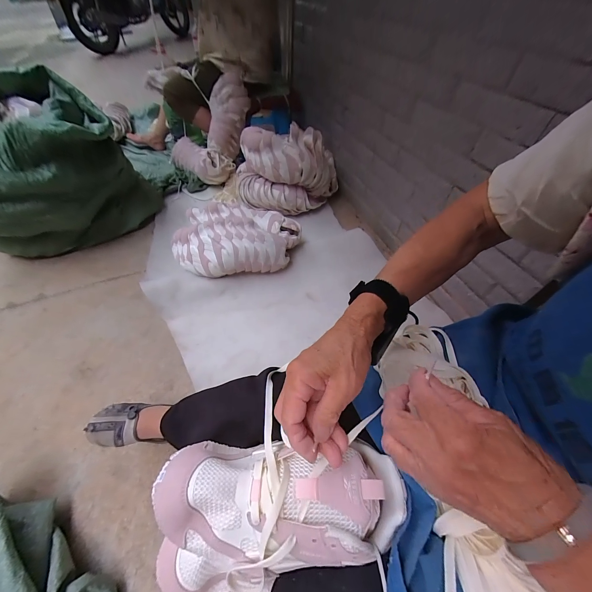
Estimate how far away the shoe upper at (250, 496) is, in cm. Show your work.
Edges: (153, 507), (405, 500)
Actual size ≈ 24.2 cm
Size in the image = sqrt((405 - 153)^2 + (507 - 500)^2) = 252 px
Focal length ≈ 260 px
Depth = focal length * actual size / size in the image = 260 * 24.2 / 252 = 25.0 cm
